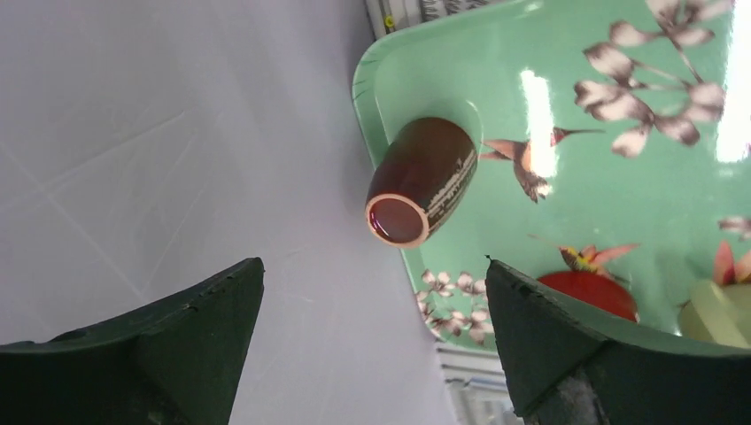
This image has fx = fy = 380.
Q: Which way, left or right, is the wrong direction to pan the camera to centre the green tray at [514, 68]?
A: left
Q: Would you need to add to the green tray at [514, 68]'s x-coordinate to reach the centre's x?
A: no
